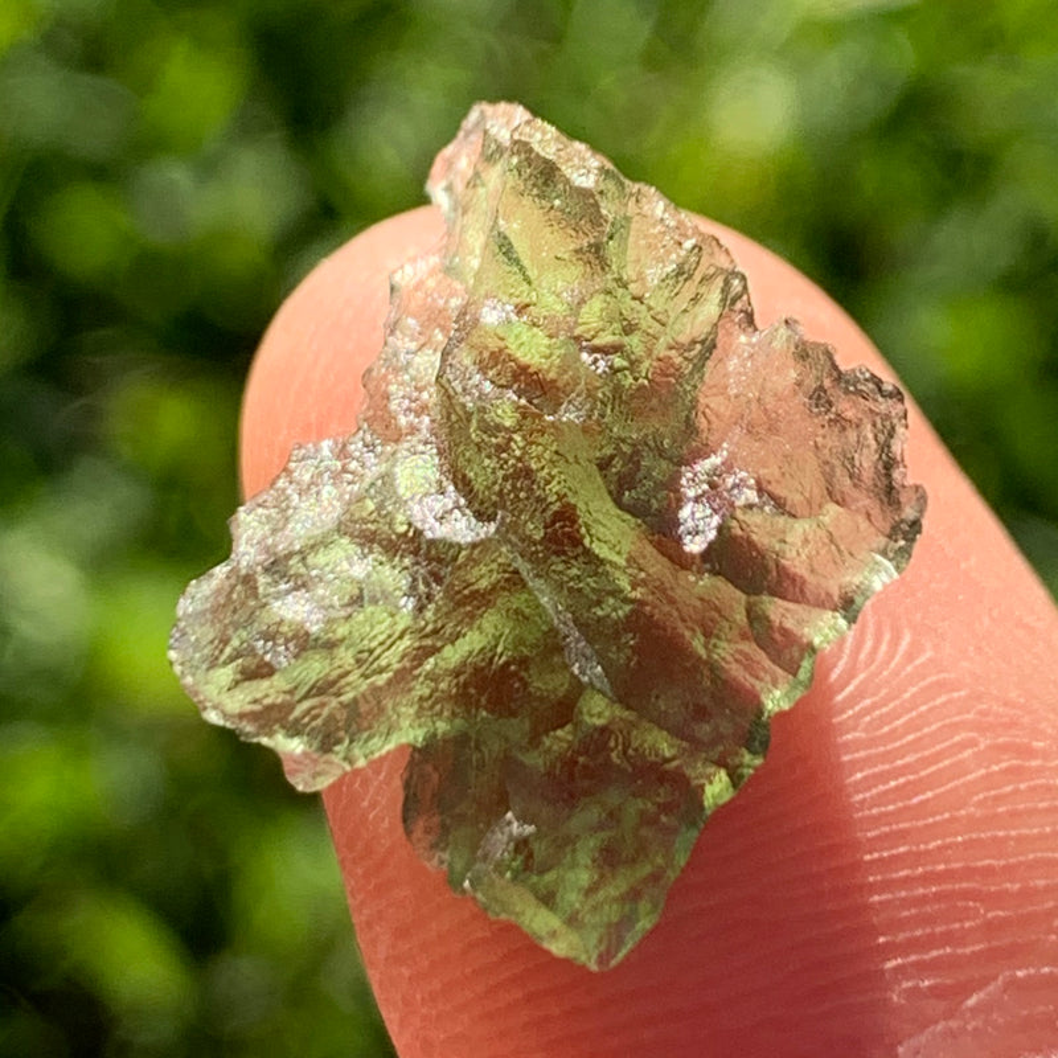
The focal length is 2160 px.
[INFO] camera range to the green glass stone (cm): 5
